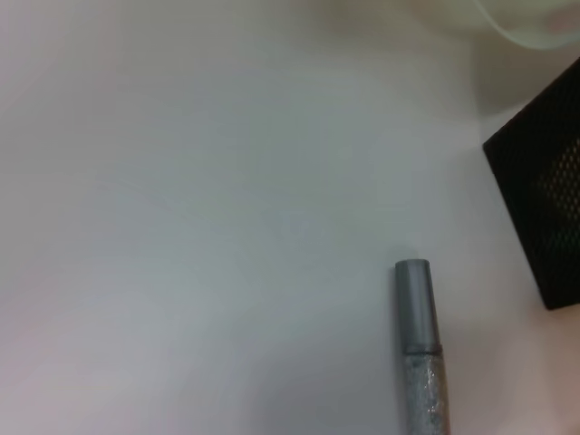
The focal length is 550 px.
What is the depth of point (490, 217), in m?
0.217
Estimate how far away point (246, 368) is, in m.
0.187
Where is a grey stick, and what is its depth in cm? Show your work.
Location: (426, 384)
Opposite edges: (402, 349), (440, 346)
Size in the image = sqrt((440 - 402)**2 + (349 - 346)**2) = 38 px
Real size ~ 1.3 cm
Distance = focal length * real size / size in the image = 550 * 1.3 / 38 = 18.8 cm
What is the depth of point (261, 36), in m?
0.226
